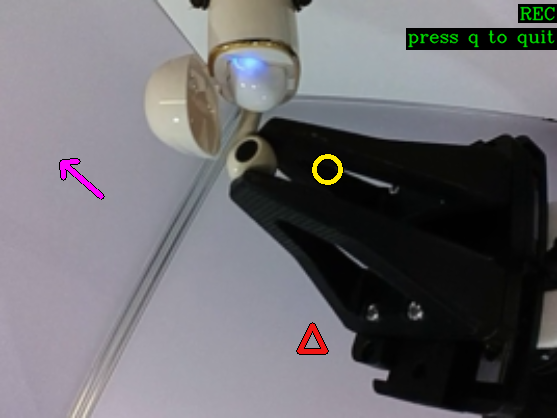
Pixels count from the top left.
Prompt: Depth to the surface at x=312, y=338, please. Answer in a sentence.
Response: Measured from the camera, the surface at x=312, y=338 is 57.2 cm away.

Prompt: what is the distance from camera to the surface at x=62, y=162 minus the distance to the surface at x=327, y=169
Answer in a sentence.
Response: Along the optical axis, the surface at x=62, y=162 is offset behind the surface at x=327, y=169 by 45.0 cm.

